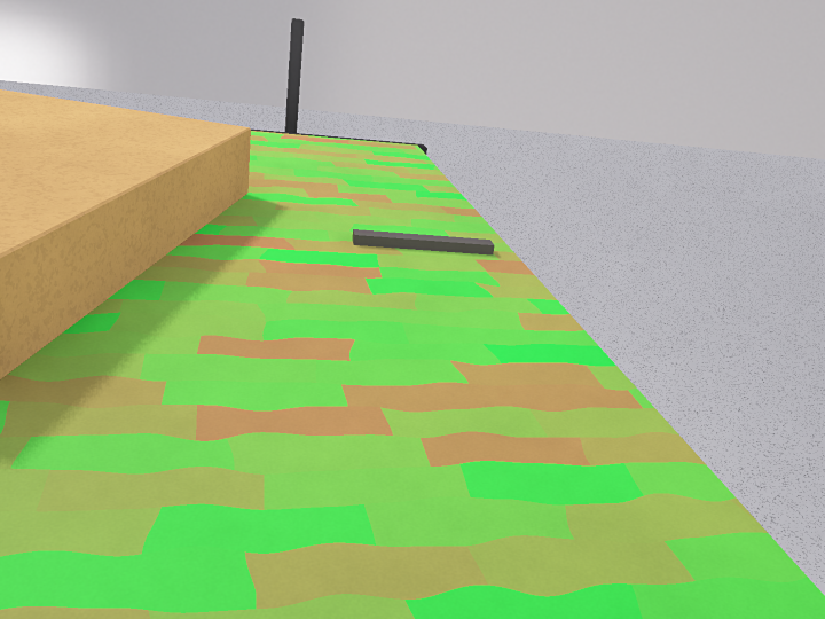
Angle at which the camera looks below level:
23°
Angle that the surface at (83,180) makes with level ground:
0°
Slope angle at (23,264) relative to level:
90°
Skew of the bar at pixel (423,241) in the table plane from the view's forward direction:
78°
